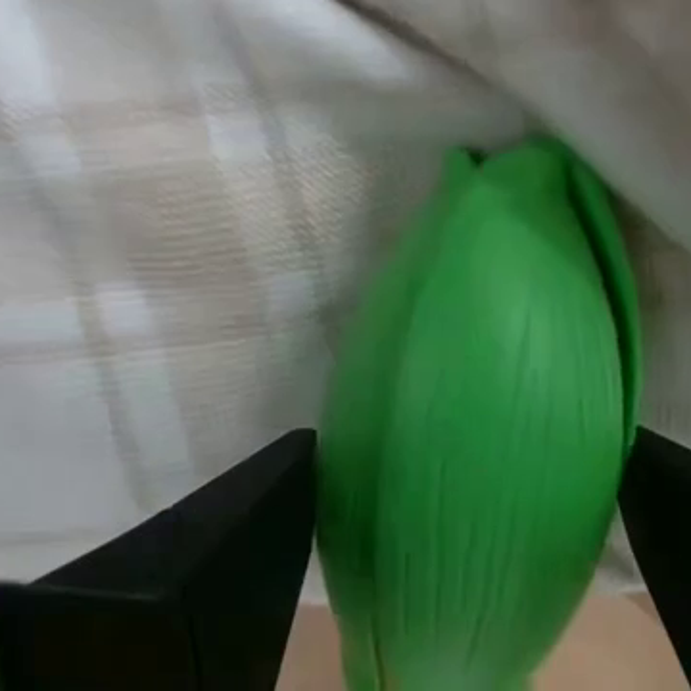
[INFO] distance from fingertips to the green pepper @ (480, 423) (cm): 3.3
